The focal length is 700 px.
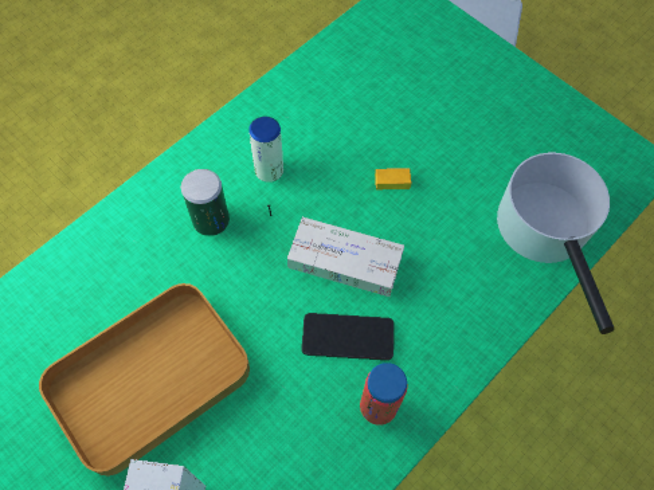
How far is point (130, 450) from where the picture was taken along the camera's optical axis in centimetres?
106.2

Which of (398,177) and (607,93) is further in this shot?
(607,93)

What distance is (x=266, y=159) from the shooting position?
120.9 centimetres

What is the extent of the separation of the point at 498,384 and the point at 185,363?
117.8cm

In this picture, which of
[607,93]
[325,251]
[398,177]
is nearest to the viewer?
[325,251]

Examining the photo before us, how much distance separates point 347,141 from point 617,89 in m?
1.598

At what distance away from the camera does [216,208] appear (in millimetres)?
1157

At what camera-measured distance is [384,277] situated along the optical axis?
115.8 centimetres

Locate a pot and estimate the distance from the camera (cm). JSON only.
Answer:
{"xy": [557, 211], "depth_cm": 126.0}

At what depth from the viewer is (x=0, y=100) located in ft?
8.013

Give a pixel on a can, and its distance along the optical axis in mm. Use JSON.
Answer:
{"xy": [266, 148], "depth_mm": 1180}

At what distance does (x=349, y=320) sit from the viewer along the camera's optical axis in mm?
1156

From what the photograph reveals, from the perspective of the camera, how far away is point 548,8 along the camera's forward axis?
2.676 metres

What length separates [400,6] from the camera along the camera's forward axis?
147.8 centimetres

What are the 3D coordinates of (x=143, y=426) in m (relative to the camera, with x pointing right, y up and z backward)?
(-0.287, -0.283, -1.079)

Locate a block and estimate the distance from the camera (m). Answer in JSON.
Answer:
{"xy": [392, 179], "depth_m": 1.264}

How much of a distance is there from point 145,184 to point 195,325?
0.965 feet

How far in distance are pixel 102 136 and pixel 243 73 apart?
0.540 m

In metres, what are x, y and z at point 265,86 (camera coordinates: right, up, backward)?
(-0.121, 0.310, -1.378)
